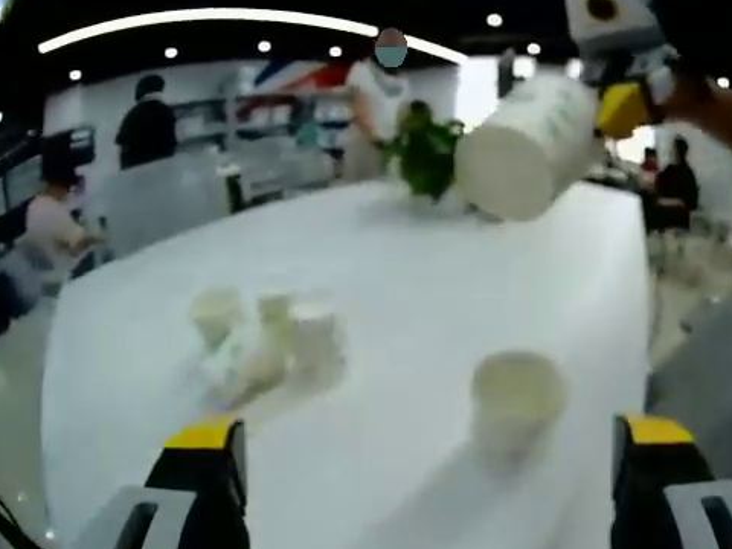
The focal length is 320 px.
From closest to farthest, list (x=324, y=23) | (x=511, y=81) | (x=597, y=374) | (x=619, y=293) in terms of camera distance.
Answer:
(x=597, y=374), (x=619, y=293), (x=511, y=81), (x=324, y=23)

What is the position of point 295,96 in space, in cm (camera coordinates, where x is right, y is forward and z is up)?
(-131.8, 491.4, 302.1)

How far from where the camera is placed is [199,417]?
0.30 m

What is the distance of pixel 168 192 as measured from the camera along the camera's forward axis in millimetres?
934

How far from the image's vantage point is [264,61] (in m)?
4.40

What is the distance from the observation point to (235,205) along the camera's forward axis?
2.75 metres

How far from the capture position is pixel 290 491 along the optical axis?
0.23 metres

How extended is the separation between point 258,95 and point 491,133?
5597 millimetres

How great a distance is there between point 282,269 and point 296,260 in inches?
1.87

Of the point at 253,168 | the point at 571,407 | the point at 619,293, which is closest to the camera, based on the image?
the point at 571,407

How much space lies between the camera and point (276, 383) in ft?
1.14

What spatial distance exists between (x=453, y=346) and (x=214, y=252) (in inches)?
25.32

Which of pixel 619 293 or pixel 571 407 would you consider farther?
pixel 619 293

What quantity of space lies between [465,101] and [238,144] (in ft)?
12.56

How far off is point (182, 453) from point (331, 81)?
6.25 m

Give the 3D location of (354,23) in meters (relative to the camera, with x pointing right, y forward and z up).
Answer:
(-0.312, 3.444, 3.377)

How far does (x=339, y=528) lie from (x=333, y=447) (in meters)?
0.08

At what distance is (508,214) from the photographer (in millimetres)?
149

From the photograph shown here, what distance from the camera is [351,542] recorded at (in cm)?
18.1

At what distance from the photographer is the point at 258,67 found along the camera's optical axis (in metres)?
4.38

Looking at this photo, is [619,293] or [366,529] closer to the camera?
[366,529]

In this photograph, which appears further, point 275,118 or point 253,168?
point 275,118

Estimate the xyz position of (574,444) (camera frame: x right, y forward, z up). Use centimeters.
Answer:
(18.7, 22.6, -16.0)
